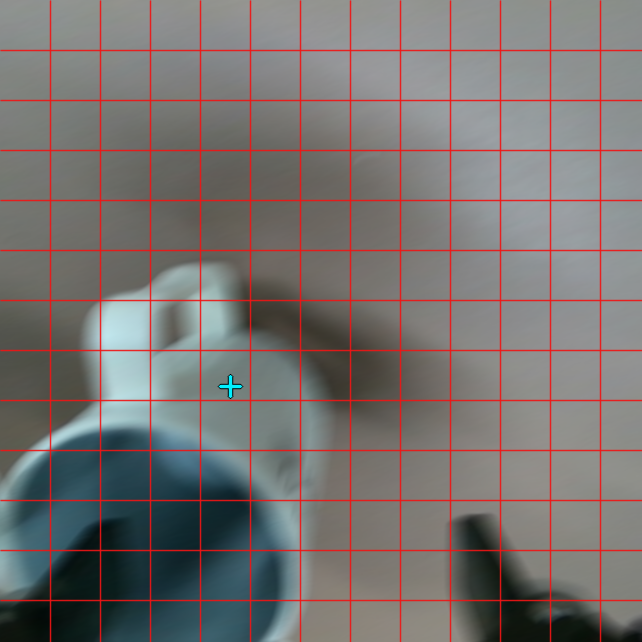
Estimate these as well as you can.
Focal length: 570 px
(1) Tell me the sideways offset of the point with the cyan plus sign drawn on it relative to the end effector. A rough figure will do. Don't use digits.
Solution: left by nineteen millimetres
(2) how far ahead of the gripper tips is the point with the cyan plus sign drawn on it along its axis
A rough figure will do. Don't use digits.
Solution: twelve millimetres
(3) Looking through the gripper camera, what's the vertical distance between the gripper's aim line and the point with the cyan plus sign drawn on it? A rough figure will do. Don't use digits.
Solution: up by thirty-nine millimetres
